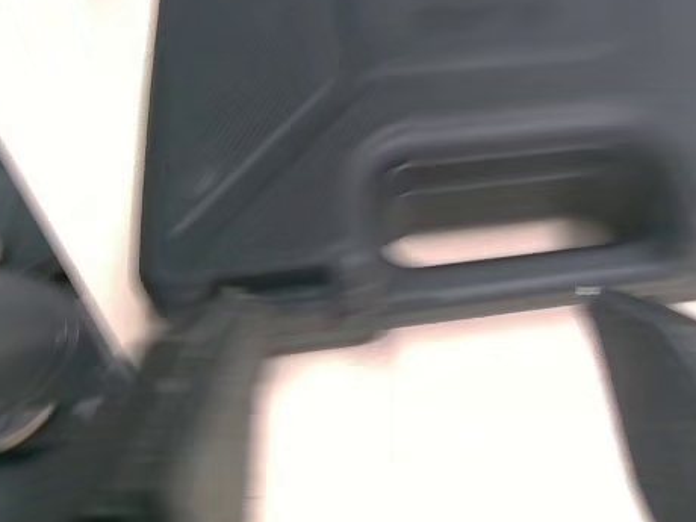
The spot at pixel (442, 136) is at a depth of 18.4 centimeters.
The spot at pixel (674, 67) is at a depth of 19.2 centimeters.
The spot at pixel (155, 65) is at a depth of 20.8 centimeters.
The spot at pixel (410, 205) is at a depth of 21.0 centimeters.
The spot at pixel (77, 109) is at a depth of 27.4 centimeters.
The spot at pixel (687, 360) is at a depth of 7.1 centimeters.
